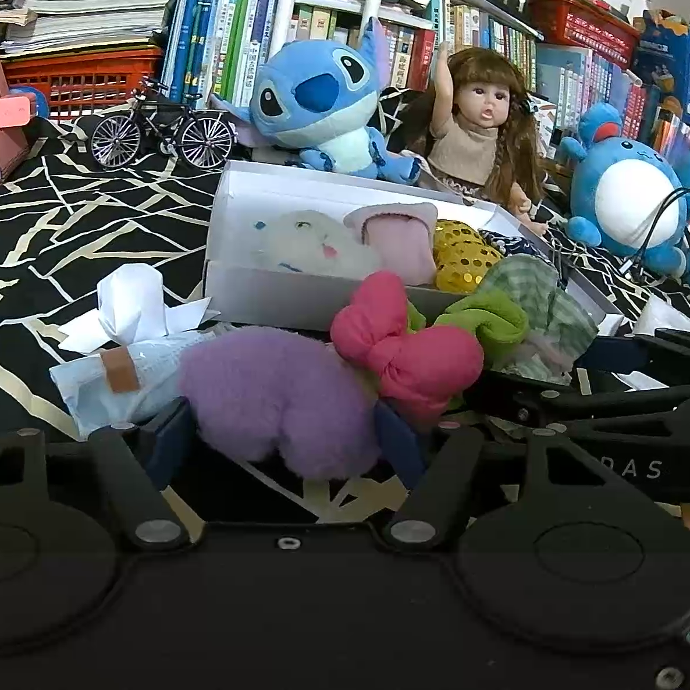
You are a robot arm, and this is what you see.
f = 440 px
Along its longest axis, how long is the purple plush at pixel x=263, y=391? A rough figure will do. Tell me briefly.
=> 7 centimeters end to end.
